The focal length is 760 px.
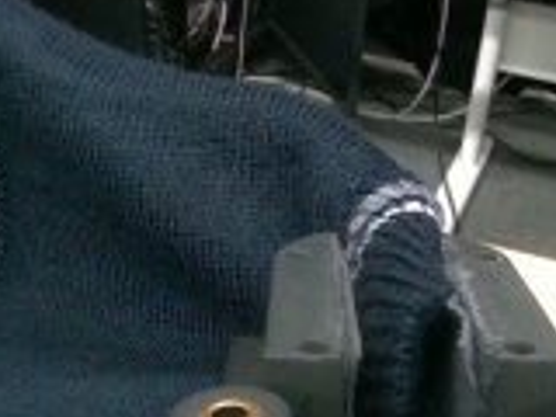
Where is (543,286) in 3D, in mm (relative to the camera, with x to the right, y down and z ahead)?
(138, 41, 383)

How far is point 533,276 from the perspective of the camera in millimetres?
390

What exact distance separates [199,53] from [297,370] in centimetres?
185.3

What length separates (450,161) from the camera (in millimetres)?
1677

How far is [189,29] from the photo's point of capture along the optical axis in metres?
1.844

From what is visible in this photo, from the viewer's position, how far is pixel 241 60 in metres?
1.945

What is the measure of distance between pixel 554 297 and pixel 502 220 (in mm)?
1188

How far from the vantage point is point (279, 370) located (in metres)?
0.076

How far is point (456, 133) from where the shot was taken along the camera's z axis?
69.40 inches

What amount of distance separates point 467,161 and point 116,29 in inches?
30.21

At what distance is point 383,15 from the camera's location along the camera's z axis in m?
1.720

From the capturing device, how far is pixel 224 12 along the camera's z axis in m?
1.898

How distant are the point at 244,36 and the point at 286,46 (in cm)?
10.7

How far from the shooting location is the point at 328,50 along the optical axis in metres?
1.726

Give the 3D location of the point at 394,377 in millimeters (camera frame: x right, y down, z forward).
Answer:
(14, 20, 87)

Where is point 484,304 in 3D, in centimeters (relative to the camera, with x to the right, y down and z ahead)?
(2.4, 1.1, 8.6)
